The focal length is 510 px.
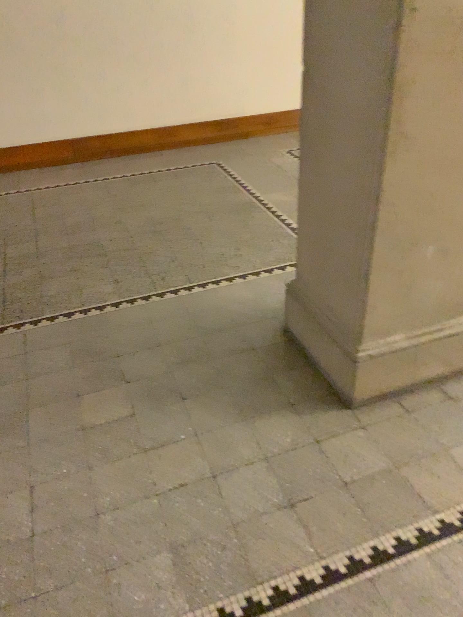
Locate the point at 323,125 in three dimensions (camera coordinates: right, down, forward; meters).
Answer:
(0.33, -0.63, 1.84)

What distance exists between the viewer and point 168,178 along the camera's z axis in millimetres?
4391

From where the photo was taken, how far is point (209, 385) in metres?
2.15

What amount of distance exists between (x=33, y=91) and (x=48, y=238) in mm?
1846

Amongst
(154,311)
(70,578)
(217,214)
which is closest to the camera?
(70,578)

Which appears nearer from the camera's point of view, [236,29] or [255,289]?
[255,289]

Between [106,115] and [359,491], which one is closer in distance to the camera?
[359,491]

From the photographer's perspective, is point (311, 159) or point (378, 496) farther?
point (311, 159)

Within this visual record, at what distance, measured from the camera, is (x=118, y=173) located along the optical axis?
4566mm

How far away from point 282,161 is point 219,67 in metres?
1.22

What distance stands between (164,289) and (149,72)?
285 cm

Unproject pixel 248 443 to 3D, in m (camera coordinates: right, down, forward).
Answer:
(0.07, 0.52, 1.88)

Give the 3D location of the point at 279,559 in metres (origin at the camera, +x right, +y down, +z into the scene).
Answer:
(0.14, 0.76, 1.50)

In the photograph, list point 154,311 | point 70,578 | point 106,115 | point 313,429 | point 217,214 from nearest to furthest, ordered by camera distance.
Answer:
point 70,578, point 313,429, point 154,311, point 217,214, point 106,115

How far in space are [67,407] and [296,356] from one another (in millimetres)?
1005

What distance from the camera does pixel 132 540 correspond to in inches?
61.9

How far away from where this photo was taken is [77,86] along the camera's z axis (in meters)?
4.62

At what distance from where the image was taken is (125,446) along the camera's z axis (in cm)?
189

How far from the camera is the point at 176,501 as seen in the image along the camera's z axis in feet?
5.52

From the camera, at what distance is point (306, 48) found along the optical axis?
178 cm

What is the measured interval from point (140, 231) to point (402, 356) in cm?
214

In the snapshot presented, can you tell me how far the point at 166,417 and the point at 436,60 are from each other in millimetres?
1509

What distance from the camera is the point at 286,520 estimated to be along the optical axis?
161cm
